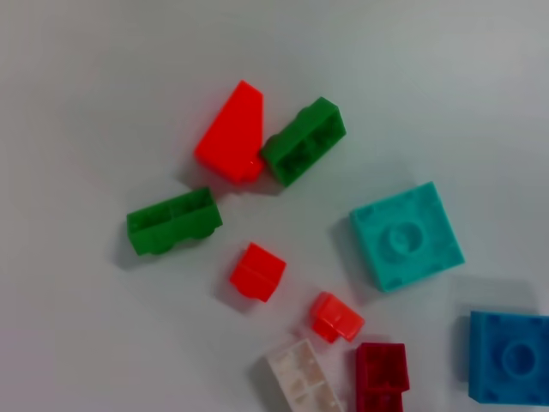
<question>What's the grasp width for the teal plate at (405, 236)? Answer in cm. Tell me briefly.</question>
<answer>Measured across, the teal plate at (405, 236) comes to 3.3 centimeters.</answer>
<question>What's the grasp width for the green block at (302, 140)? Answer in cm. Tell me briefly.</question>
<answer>Measured across, the green block at (302, 140) comes to 1.7 centimeters.</answer>
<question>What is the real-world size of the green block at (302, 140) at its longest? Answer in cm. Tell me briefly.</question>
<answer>The longest side of the green block at (302, 140) is approximately 3.2 centimeters.</answer>
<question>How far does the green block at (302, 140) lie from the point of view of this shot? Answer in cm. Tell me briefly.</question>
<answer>In this image, the depth of the green block at (302, 140) is roughly 18.3 centimeters.</answer>
